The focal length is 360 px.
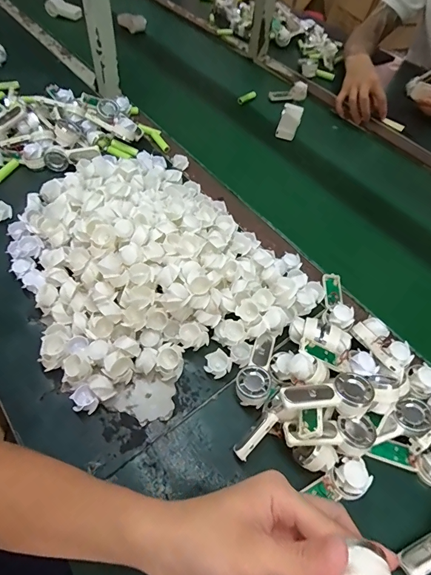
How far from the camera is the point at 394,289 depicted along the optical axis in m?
0.75

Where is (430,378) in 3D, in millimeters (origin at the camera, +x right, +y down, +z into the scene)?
(254, 107, 427)

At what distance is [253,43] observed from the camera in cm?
94.0

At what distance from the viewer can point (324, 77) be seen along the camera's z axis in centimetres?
89.9

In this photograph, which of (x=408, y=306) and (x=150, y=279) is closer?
(x=150, y=279)

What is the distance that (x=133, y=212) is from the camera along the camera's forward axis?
498 mm

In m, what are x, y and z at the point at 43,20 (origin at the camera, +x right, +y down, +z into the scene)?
(-0.506, -0.785, 1.048)

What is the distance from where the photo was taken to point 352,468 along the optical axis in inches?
14.43

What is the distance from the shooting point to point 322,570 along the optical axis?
202 millimetres

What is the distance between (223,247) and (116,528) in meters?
0.34

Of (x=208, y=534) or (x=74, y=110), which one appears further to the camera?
(x=74, y=110)

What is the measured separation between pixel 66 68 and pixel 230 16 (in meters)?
0.53

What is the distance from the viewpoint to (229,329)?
1.466 feet

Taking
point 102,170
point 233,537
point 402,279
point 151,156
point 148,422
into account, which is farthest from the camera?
point 402,279

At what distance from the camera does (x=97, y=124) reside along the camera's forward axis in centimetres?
65.5

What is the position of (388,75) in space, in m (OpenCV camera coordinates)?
(0.523, -0.642, 1.066)

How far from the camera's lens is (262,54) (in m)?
0.96

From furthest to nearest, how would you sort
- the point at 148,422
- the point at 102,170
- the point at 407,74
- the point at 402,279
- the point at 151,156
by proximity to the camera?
the point at 407,74 → the point at 402,279 → the point at 151,156 → the point at 102,170 → the point at 148,422

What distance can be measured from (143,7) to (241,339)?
126.6 centimetres

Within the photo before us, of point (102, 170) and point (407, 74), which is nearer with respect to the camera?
point (102, 170)

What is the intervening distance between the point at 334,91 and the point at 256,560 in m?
0.95

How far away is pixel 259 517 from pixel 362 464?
0.18m
